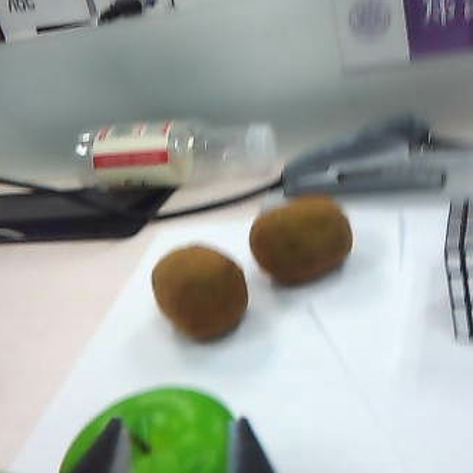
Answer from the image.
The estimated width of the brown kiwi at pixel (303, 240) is 6.7 centimeters.
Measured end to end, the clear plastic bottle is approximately 20.5 centimeters.
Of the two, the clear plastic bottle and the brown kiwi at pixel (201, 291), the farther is the clear plastic bottle.
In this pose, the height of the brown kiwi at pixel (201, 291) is 5.0 centimeters.
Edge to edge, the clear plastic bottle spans 6.4 centimeters.
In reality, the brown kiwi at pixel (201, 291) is 6.4 centimeters wide.
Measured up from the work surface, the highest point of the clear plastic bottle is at 6.0 centimeters.
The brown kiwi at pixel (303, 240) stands 4.9 centimeters high.
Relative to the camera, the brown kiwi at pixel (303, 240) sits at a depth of 43.2 centimeters.
